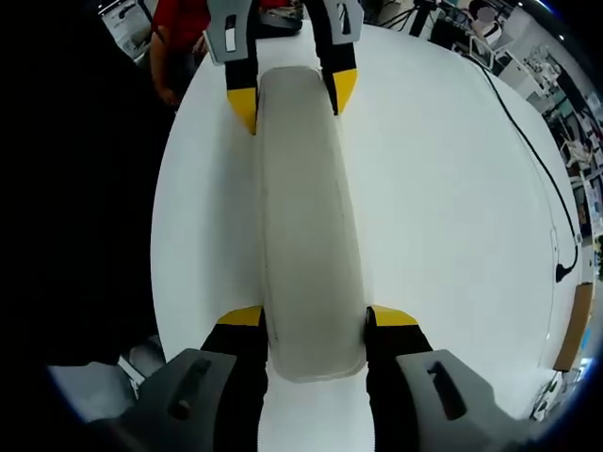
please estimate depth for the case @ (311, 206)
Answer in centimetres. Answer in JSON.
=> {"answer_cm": 10.8}
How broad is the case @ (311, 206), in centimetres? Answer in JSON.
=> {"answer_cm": 5.1}
